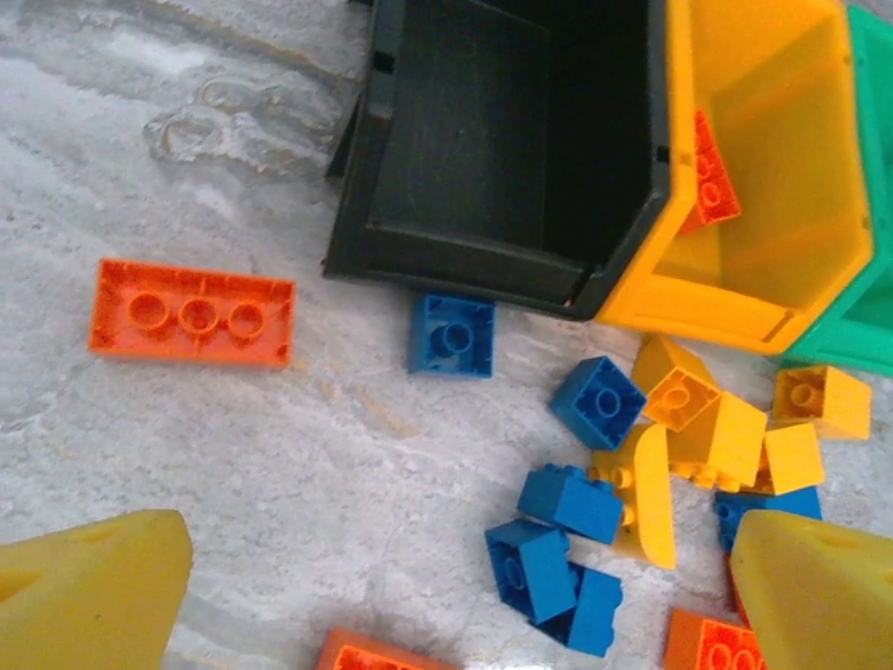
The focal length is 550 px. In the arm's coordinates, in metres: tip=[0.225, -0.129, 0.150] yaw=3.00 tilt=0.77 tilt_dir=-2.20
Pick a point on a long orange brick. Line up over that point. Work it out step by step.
Long orange brick: pixel (191, 313)
Where the gripper would land: (320, 493)
Offset right in the image: about -0.052 m
Offset up in the image: about 0.064 m
Image right, in the arm's axes = (cos(yaw), sin(yaw)) = (cos(3.00), sin(3.00)) = (-0.990, 0.141)
Image up, in the arm's axes = (-sin(yaw), cos(yaw)) = (-0.141, -0.990)
Move = offset right * image right + offset up * image up = -0.052 * (-0.990, 0.141) + 0.064 * (-0.141, -0.990) = (0.042, -0.071) m
Goal = tip + move = (0.225, -0.129) + (0.042, -0.071) = (0.267, -0.200) m
Distance to move = sqrt(0.042^2 + (-0.071)^2) = 0.082 m
Lined up already (within 0.02 m)? 0.082 >= 0.02, so no
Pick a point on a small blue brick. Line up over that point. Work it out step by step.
Small blue brick: pixel (451, 335)
Where the gripper would land: (320, 493)
Offset right in the image: about 0.050 m
Offset up in the image: about 0.065 m
Image right, in the arm's axes = (cos(yaw), sin(yaw)) = (cos(3.00), sin(3.00)) = (-0.990, 0.141)
Image up, in the arm's axes = (-sin(yaw), cos(yaw)) = (-0.141, -0.990)
Move = offset right * image right + offset up * image up = 0.050 * (-0.990, 0.141) + 0.065 * (-0.141, -0.990) = (-0.059, -0.057) m
Goal = tip + move = (0.225, -0.129) + (-0.059, -0.057) = (0.166, -0.186) m
Distance to move = sqrt((-0.059)^2 + (-0.057)^2) = 0.082 m
Lined up already (within 0.02 m)? 0.082 >= 0.02, so no
